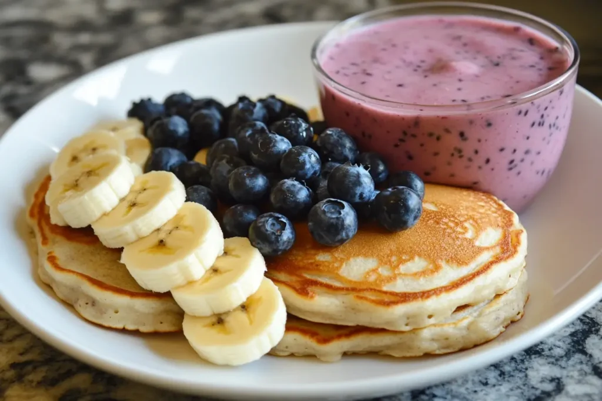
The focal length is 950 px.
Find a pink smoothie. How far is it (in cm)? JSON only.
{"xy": [459, 82], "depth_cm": 36.1}
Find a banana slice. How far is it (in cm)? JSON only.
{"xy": [175, 250], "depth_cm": 31.8}
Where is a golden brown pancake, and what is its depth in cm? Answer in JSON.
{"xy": [407, 266], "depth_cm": 31.8}
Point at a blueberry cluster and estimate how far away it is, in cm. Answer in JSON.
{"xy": [274, 169], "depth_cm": 34.7}
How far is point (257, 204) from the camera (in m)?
0.343
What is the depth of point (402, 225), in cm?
32.4
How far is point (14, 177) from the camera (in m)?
0.387
